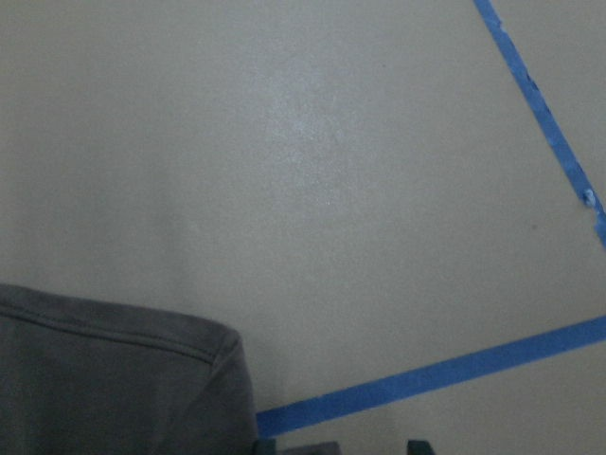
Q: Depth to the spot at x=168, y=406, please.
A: 174 mm
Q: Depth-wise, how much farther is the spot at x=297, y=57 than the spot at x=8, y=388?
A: 73 mm
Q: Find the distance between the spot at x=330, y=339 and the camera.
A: 190 mm
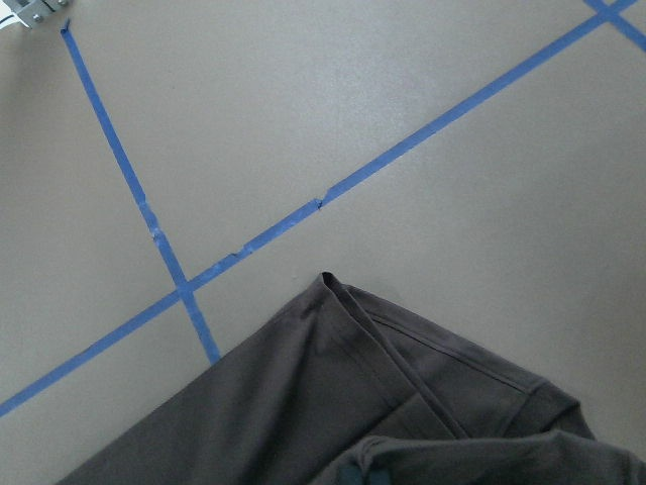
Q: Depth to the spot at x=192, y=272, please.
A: 371 mm
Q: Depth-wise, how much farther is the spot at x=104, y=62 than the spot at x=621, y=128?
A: 145 mm
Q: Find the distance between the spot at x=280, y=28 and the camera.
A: 433 mm
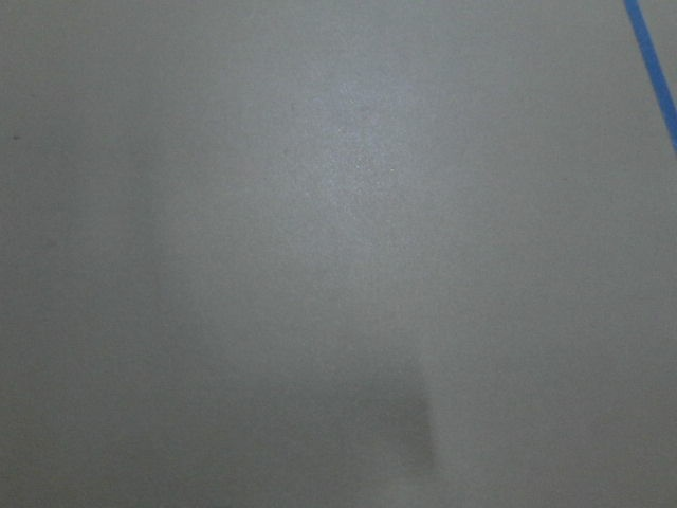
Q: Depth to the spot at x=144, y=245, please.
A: 198 mm
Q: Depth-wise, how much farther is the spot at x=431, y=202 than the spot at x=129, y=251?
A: 33 mm
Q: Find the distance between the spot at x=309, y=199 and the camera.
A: 218 mm
